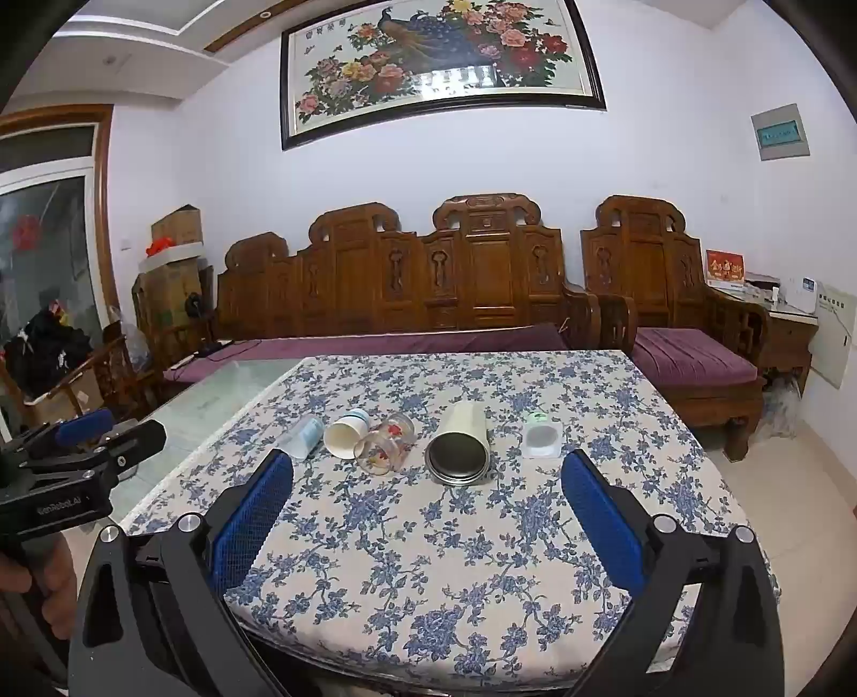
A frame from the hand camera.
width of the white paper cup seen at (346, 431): 2.2 inches
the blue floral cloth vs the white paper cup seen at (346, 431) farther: the white paper cup
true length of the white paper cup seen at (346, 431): 3.7 inches
